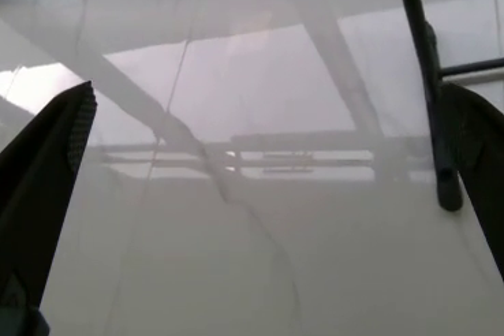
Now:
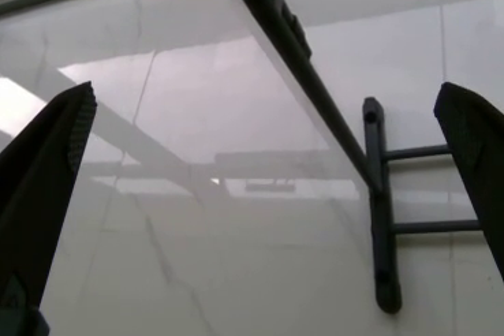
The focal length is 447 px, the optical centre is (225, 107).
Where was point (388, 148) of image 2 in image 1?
[442, 66]
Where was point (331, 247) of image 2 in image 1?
[390, 159]
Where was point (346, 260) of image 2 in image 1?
[406, 168]
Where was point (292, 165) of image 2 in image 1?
[347, 90]
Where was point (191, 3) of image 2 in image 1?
out of view
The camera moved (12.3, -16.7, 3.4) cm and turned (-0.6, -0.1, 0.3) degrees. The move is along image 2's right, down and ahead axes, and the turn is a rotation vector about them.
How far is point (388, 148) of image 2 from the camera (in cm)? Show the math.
Same point in image 1: (442, 66)
Lens distortion: small
Corrected for the turn = (442, 66) rotated by (0.6, 0.1, -0.3) degrees = (443, 60)
Disparity in y = 60 - 148 = -88 px
Pixels from centre = 60 - 107 = -47 px
Depth = (focal length * move down - pixels from centre * move ahead) / disparity = (447 * (-16.7) - (-47) * 3.4) / (-88) = (-7464.9 - (-159.8)) / (-88) = -7305.1 / (-88) = 83.0 cm
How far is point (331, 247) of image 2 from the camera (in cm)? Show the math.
Same point in image 1: (390, 159)
Lens distortion: small
Corrected for the turn = (390, 159) rotated by (0.6, 0.1, -0.3) degrees = (391, 153)
Disparity in y = 153 - 247 = -94 px
Pixels from centre = 153 - 107 = 46 px
Depth = (focal length * move down - pixels from centre * move ahead) / disparity = (447 * (-16.7) - 46 * 3.4) / (-94) = (-7464.9 - 156.4) / (-94) = -7621.3 / (-94) = 81.1 cm
